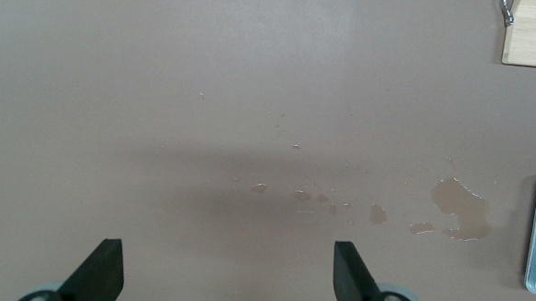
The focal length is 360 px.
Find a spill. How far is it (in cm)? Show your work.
Position in the image: (454, 199)
Edge pixels: (452, 178), (473, 238)
Size in pixels = √((473 - 452)² + (238 - 178)²) = 64 px
True size ≈ 11.3 cm
Depth = focal length · true size / size in pixels = 360 · 11.3 / 64 = 63.6 cm
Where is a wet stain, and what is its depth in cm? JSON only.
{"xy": [425, 227], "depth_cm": 61.2}
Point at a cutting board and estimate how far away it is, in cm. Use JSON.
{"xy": [525, 35], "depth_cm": 56.5}
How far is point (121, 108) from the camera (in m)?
0.611
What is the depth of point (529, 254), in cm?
60.0
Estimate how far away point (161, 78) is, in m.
0.602
